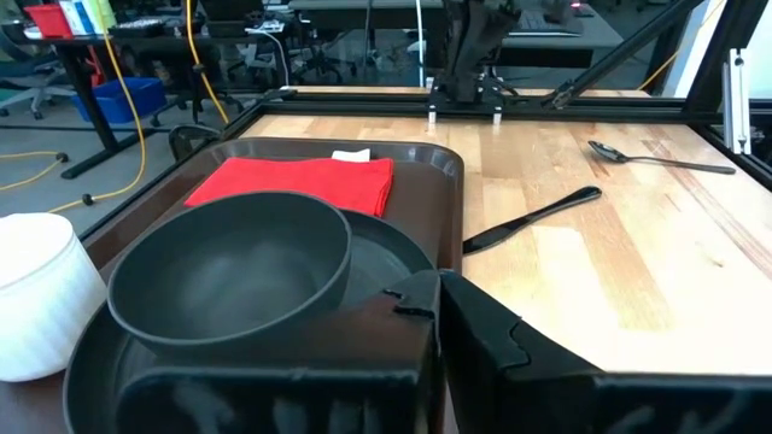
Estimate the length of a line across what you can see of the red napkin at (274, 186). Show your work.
True size ~ 22.8 cm
Edge pixels: (200, 186), (390, 188)
Apparent size = sqrt((390 - 200)**2 + (188 - 186)**2) = 190 px
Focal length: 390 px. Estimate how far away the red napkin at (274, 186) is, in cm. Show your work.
Distance from the camera = focal length * true size / apparent size = 390 * 22.8 / 190 = 46.8 cm
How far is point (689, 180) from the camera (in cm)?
47.9
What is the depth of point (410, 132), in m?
0.627
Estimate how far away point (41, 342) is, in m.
0.253
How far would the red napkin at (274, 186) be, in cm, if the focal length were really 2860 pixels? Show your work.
Distance from the camera = focal length * true size / apparent size = 2860 * 22.8 / 190 = 343.2 cm
